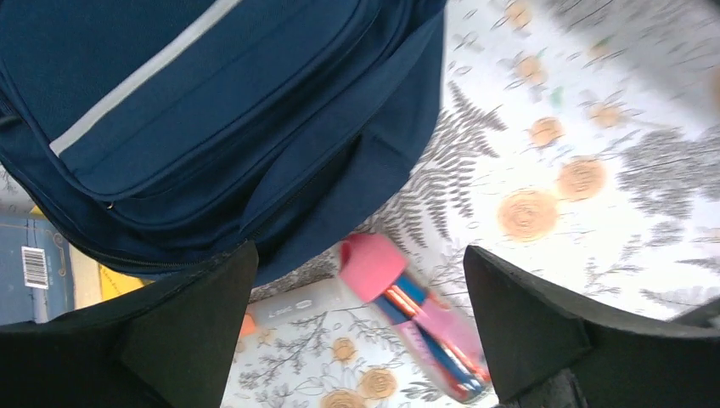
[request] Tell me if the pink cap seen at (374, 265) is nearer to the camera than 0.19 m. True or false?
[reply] False.
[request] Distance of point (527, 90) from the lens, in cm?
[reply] The range from the camera to point (527, 90) is 23.8 cm.
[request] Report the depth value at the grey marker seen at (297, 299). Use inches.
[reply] The grey marker seen at (297, 299) appears at a camera distance of 11.0 in.
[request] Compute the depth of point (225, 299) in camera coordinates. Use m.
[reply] From the viewpoint of this photo, point (225, 299) is 0.116 m away.
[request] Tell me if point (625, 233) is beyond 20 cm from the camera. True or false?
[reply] True.
